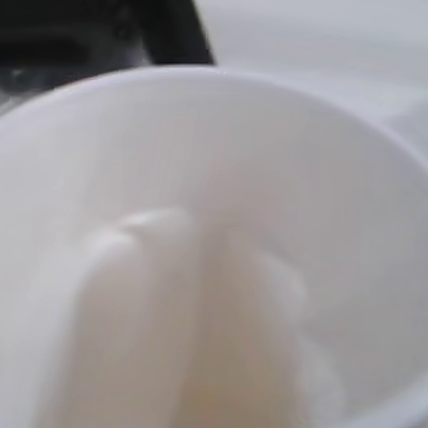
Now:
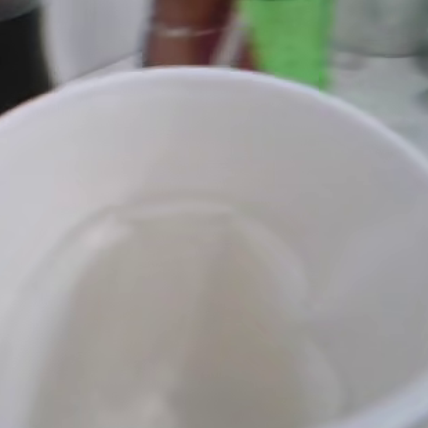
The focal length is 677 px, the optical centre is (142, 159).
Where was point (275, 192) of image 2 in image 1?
moved
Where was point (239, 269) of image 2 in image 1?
moved
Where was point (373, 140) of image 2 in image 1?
moved
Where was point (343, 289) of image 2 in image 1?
moved
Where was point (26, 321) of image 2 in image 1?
moved
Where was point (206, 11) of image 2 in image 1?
out of view
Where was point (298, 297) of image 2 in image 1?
moved
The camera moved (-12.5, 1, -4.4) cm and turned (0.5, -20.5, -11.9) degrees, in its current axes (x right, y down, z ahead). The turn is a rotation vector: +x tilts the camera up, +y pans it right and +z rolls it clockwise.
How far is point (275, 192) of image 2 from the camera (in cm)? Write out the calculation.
Match in image 1: it moved, so can't triangulate
Depth by eye ≈ 10.7 cm
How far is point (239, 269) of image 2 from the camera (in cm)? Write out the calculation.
Match in image 1: it moved, so can't triangulate
Depth by eye ≈ 11.2 cm
